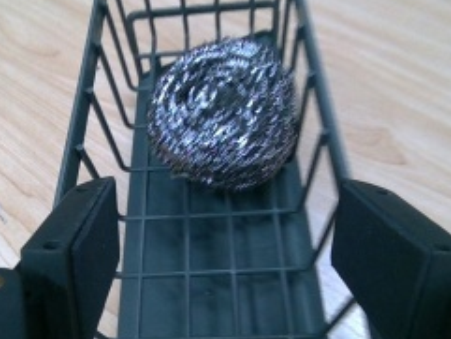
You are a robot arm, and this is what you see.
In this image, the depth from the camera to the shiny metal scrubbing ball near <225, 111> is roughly 6.3 inches.
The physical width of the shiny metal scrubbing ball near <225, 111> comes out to 2.4 inches.
